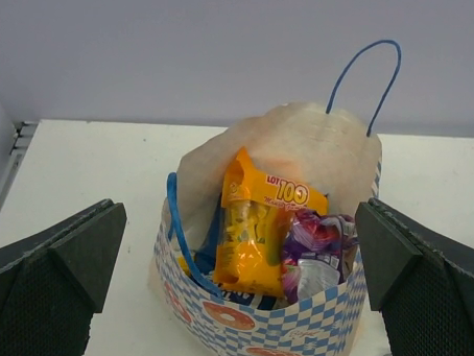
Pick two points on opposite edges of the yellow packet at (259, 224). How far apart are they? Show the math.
Real span ≈ 15.3 cm
Endpoints: (226, 289), (282, 179)
Span in the image = √((282 − 226)² + (289 − 179)²) = 123 px
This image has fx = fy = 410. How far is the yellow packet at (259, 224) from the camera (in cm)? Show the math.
Distance = focal length × real span / span in the image = 410 × 15.3 / 123 = 51.0 cm
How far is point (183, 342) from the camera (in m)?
0.542
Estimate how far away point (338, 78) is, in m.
0.716
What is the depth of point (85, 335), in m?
0.126
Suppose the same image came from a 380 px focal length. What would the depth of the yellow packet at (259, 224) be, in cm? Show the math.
Distance = focal length × real span / span in the image = 380 × 15.3 / 123 = 47.3 cm
